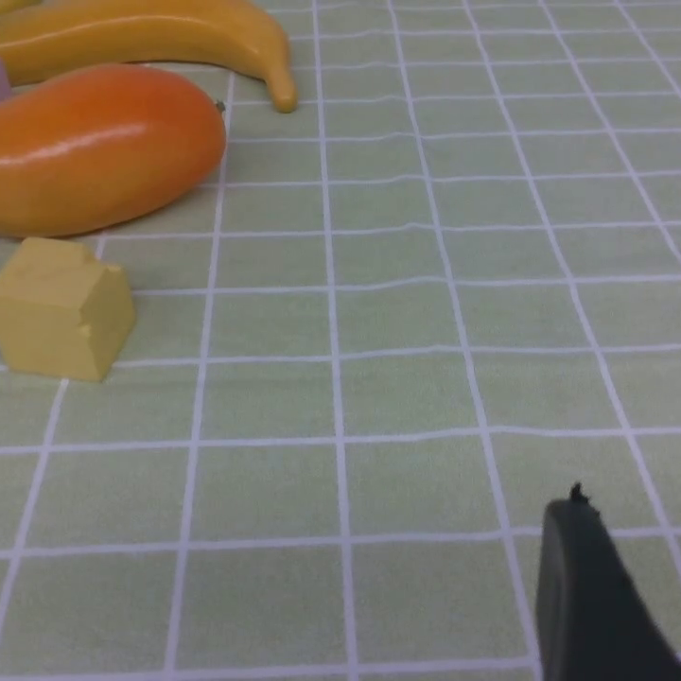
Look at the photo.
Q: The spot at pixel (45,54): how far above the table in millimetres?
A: 16
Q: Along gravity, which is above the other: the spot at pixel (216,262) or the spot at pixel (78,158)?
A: spot at pixel (78,158)
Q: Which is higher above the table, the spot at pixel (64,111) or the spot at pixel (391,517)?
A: spot at pixel (64,111)
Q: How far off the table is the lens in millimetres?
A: 219
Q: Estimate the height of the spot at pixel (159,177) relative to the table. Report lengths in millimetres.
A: 24
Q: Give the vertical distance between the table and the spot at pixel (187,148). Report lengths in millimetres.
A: 31
